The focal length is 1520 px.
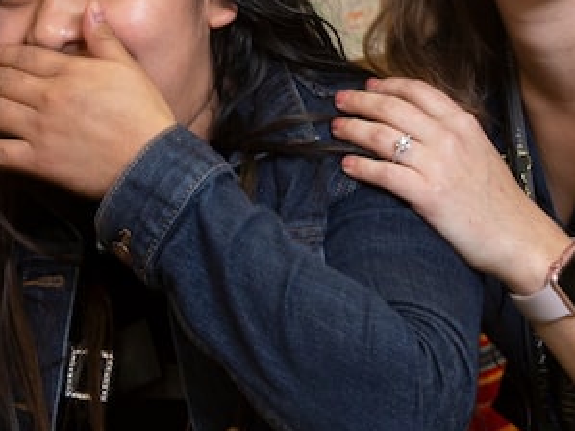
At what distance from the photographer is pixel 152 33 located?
117cm

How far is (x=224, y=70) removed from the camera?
1.30 metres

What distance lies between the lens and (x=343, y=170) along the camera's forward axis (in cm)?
118

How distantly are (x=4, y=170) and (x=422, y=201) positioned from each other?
34cm

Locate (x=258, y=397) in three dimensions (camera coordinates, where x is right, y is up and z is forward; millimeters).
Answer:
(-19, -123, 1036)

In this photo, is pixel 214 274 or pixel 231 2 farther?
pixel 231 2

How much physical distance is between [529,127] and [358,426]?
59cm

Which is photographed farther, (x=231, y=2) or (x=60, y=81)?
(x=231, y=2)

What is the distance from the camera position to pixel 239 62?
129cm

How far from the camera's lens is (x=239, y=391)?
1.16m

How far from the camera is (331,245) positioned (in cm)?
116

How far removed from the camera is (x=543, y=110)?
152 cm

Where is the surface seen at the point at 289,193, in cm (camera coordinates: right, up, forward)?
(0, 2, 119)

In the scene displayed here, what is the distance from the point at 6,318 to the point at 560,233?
458mm

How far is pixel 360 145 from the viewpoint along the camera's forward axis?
47.1 inches

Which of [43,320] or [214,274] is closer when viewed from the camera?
[214,274]

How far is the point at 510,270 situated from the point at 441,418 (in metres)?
0.19

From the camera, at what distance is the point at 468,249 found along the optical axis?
119cm

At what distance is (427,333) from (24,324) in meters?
0.34

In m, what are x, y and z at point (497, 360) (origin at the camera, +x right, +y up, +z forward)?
(0.25, -0.17, 1.79)

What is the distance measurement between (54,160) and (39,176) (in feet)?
0.11
